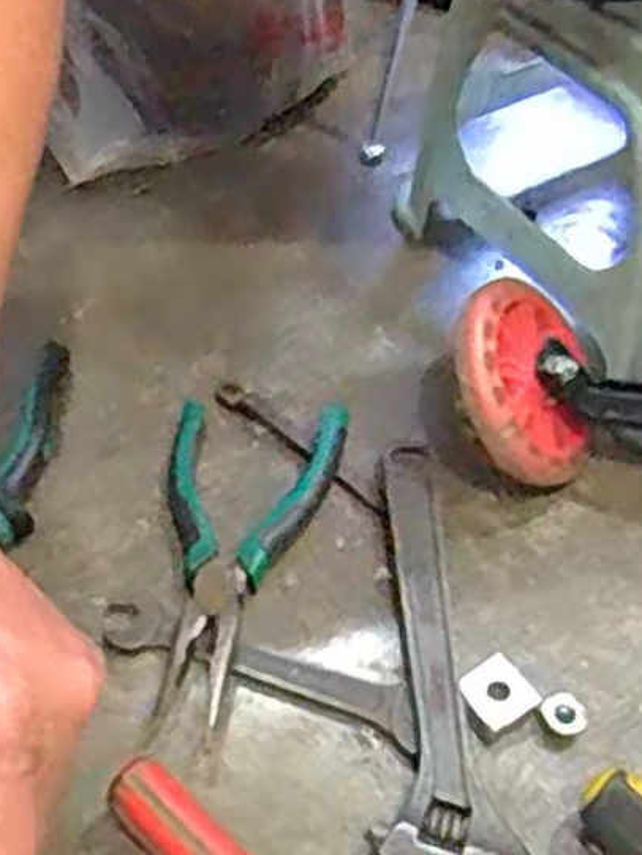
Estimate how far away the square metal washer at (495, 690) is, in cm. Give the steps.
Edge pixels: (475, 666), (518, 722)
Real size parallel to the image plane ≈ 3.0 cm
Apparent size = √((518 - 475)² + (722 - 666)²) = 71 px
Focal length ≈ 1140 px
Distance = focal length × real size / apparent size = 1140 × 3.0 / 71 = 48.2 cm
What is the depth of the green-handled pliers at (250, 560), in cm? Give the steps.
Edge pixels: (204, 412), (136, 753)
Real size parallel to the image plane ≈ 16.1 cm
Apparent size = √((204 - 136)² + (753 - 412)²) = 348 px
Distance = focal length × real size / apparent size = 1140 × 16.1 / 348 = 52.7 cm
